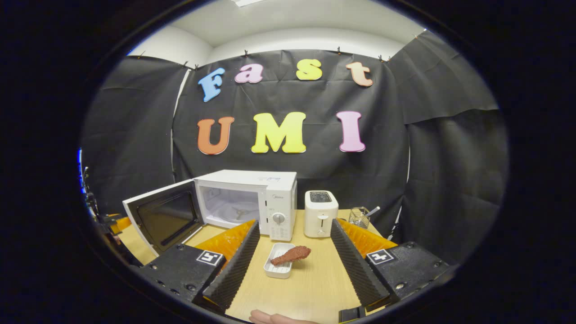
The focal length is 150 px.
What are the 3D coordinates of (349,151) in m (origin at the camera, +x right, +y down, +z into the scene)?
(0.381, -0.100, 0.855)

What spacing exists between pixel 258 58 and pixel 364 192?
144.1 centimetres

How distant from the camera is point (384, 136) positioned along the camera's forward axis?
0.797 meters

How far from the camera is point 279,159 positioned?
924 mm

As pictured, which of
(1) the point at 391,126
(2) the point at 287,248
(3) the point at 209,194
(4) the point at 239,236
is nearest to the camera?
(4) the point at 239,236

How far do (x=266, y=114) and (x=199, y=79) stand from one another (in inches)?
29.84

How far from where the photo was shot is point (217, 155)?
36.87 inches

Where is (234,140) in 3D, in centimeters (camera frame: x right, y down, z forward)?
(-38.3, -19.8, 93.2)

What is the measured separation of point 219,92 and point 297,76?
61.2cm

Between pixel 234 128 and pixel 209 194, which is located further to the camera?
pixel 234 128

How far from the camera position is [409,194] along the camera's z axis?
700 mm

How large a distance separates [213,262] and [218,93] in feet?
4.003

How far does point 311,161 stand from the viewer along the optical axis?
2.950 feet

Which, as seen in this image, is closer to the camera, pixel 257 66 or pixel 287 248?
pixel 287 248

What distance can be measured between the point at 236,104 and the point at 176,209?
34.33 inches

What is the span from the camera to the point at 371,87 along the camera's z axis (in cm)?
78.5

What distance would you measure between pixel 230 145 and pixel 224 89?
525 mm

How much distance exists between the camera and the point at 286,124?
907 millimetres

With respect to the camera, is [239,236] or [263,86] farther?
[263,86]

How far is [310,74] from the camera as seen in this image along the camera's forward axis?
33.92 inches

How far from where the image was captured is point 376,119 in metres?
0.804

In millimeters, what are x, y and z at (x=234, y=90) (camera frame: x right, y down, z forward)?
(-419, -649, 905)

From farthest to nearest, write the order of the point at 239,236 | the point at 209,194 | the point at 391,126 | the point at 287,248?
the point at 391,126 → the point at 209,194 → the point at 287,248 → the point at 239,236
